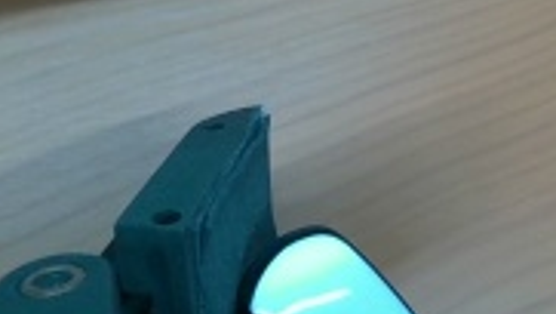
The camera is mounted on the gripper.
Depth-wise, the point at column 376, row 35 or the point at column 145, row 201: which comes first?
point at column 145, row 201

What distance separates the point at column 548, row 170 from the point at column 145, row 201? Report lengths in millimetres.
94

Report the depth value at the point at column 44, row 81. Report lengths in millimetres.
112

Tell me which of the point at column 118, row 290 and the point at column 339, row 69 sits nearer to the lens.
point at column 118, row 290

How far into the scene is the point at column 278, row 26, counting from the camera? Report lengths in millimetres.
127

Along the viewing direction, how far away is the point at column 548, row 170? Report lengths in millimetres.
136

